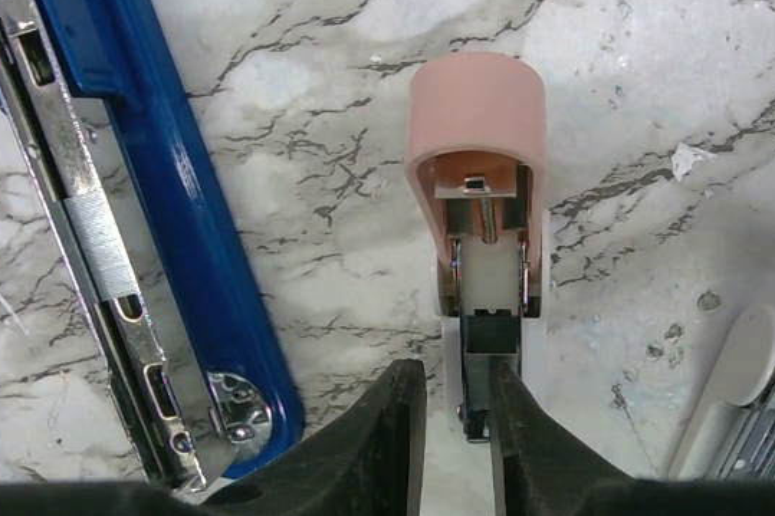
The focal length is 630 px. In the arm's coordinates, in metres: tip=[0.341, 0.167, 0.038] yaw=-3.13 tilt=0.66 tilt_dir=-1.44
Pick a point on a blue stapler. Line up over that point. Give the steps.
Blue stapler: pixel (55, 10)
Where the gripper would land: (458, 367)
Error right in the image ≈ -0.083 m
Error up in the image ≈ 0.081 m
Image right, in the arm's axes = (cos(yaw), sin(yaw)) = (cos(-3.13), sin(-3.13)) = (-1.000, -0.012)
Image up, in the arm's axes = (-sin(yaw), cos(yaw)) = (0.012, -1.000)
Move = error right × image right + error up × image up = -0.083 × (-1.000, -0.012) + 0.081 × (0.012, -1.000) = (0.084, -0.080) m
Target = tip + move = (0.341, 0.167) + (0.084, -0.080) = (0.425, 0.087) m
Distance to move = √(0.084² + (-0.080)²) = 0.116 m
Already lined up (within 0.02 m)? 0.116 ≥ 0.02, so no
